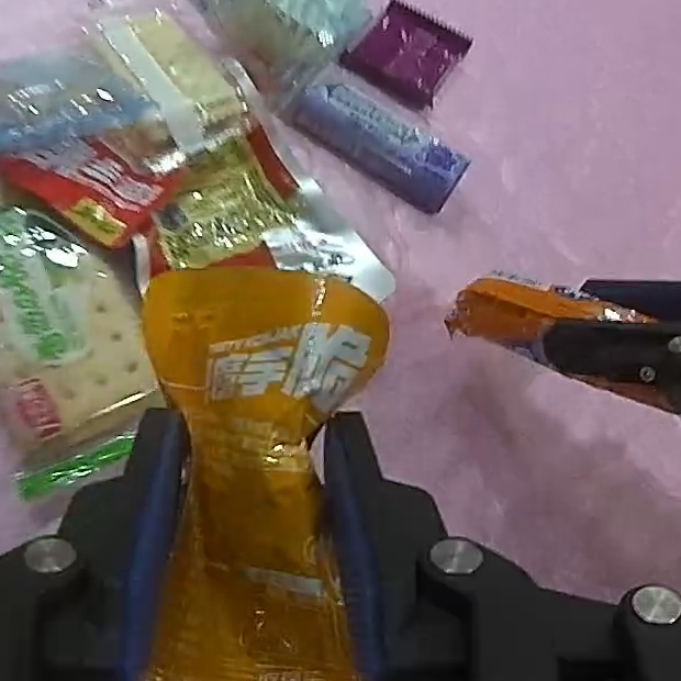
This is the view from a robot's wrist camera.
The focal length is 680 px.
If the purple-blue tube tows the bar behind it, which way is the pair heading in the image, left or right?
left
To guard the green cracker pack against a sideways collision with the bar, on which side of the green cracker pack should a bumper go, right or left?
right
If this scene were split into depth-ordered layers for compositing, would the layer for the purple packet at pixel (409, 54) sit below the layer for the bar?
yes
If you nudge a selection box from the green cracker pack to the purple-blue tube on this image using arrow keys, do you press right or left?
right
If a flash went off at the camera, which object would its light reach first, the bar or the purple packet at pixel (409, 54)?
the bar
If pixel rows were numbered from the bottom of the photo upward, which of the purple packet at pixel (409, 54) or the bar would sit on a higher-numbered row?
the purple packet
